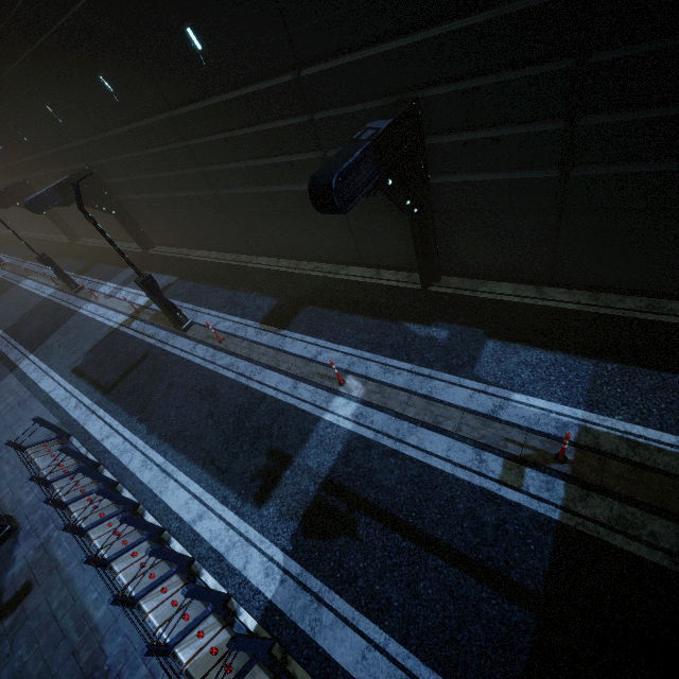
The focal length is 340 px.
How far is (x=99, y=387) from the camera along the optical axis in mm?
12445

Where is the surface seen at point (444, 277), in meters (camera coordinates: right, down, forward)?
(3.27, -1.94, 10.62)

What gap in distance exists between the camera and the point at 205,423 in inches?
378

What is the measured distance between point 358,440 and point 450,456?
203 centimetres

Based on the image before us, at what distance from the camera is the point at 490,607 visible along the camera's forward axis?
17.1ft

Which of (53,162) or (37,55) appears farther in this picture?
(53,162)

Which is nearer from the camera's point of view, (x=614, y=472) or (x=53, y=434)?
(x=614, y=472)

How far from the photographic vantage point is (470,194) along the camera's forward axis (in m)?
8.27

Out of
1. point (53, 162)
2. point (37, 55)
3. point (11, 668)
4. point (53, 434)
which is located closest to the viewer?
point (11, 668)

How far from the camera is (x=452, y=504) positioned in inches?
248

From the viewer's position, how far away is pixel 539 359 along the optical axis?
773 cm

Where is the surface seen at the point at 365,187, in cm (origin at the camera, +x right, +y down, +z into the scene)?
(50, -292, 650)

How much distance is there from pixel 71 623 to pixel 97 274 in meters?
19.2

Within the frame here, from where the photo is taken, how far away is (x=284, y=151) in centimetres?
1026

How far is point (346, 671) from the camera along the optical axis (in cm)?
523

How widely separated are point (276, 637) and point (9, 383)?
16423 millimetres

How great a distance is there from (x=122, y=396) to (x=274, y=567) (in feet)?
27.6

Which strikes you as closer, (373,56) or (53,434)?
(373,56)

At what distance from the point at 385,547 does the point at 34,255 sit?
36.4 m

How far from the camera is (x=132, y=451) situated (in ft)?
32.1

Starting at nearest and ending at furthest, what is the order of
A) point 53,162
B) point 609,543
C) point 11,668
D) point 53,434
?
point 609,543 → point 11,668 → point 53,434 → point 53,162

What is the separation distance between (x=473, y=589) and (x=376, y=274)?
9.00 m

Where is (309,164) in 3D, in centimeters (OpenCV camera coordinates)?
(-90, -522, 1016)
